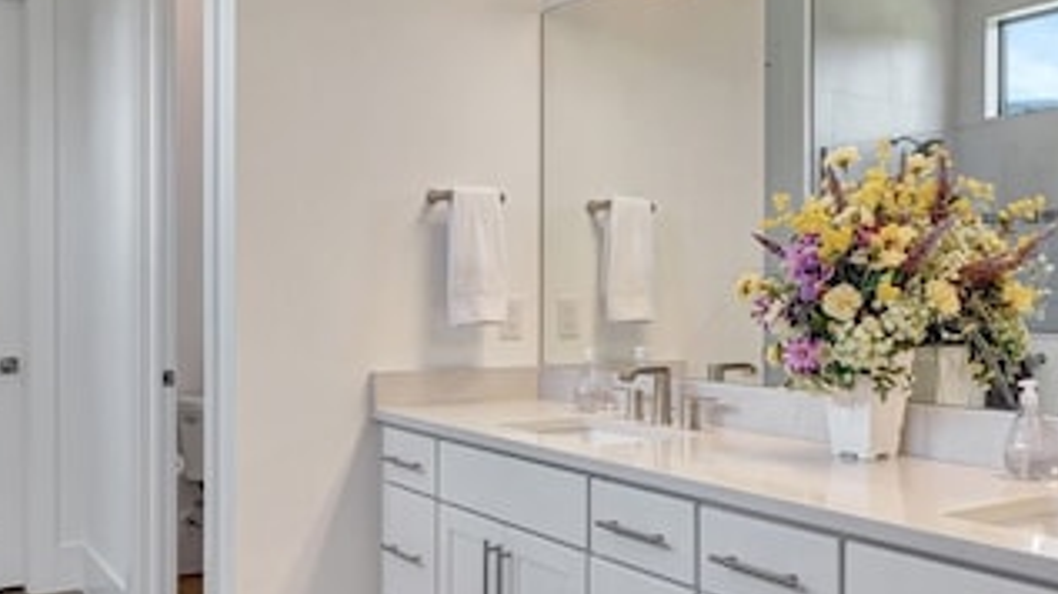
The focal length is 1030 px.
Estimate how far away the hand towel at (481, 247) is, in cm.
264.5
